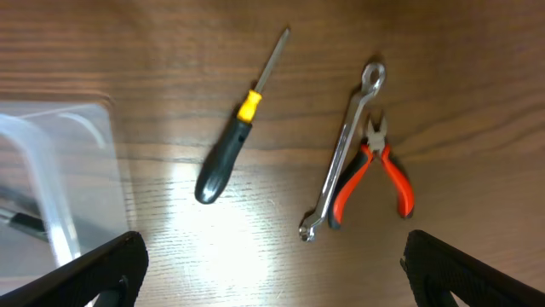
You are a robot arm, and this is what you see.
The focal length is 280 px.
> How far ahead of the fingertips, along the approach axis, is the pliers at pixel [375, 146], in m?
0.145
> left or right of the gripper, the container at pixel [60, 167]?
left
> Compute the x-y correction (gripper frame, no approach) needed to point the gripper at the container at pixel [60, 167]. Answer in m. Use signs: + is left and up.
(0.170, -0.032)
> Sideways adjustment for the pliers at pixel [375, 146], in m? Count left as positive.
-0.089
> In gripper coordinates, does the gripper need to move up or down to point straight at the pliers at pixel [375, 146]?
down
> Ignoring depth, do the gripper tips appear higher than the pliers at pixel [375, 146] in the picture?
no
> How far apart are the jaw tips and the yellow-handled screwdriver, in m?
0.131
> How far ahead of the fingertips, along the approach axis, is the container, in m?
0.123
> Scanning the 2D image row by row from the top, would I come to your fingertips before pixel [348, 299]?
yes
